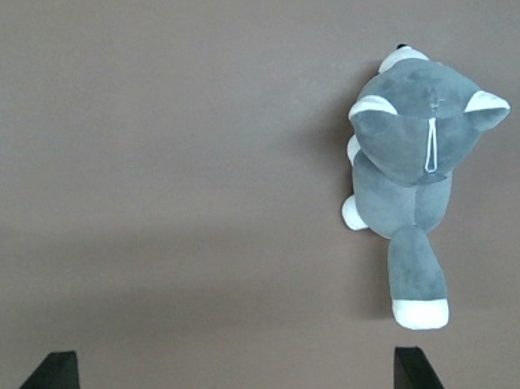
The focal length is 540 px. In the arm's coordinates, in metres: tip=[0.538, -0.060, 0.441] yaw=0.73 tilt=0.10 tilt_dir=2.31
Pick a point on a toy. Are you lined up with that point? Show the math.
Toy: pixel (421, 115)
Going straight down, the gripper lands at: (259, 208)
Error right in the picture ≈ 0.142 m
Error up in the picture ≈ 0.094 m
Picture right, in the arm's axes = (cos(yaw), sin(yaw)) = (cos(0.73), sin(0.73)) = (0.745, 0.667)
Picture up, in the arm's axes = (-sin(yaw), cos(yaw)) = (-0.667, 0.745)
Move = error right × picture right + error up × picture up = 0.142 × (0.745, 0.667) + 0.094 × (-0.667, 0.745) = (0.043, 0.165) m
Goal = tip + move = (0.538, -0.060) + (0.043, 0.165) = (0.581, 0.105) m
Distance to move = √(0.043² + 0.165²) = 0.171 m
Lined up (within 0.02 m)? 0.171 ≥ 0.02, so no
